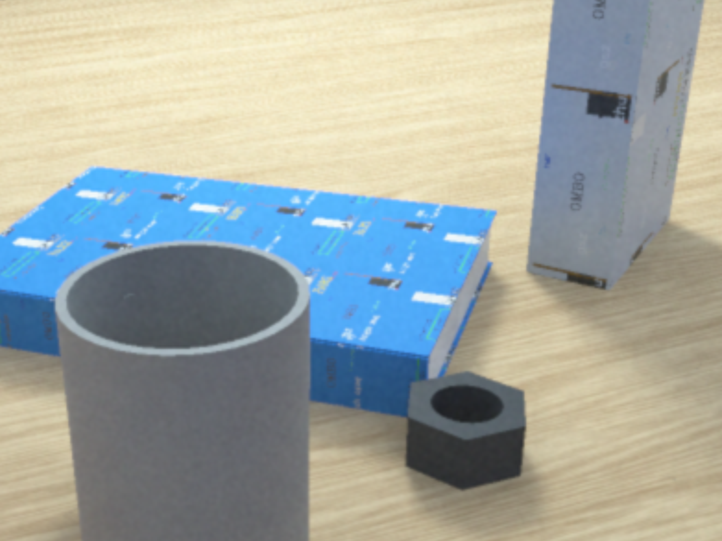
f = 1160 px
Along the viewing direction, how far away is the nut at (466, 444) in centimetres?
38.0cm
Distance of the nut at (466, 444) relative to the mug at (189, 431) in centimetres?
11.8cm
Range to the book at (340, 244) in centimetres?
50.1cm
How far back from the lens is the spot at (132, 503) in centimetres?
30.4cm
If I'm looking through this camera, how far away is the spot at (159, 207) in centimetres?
53.6cm
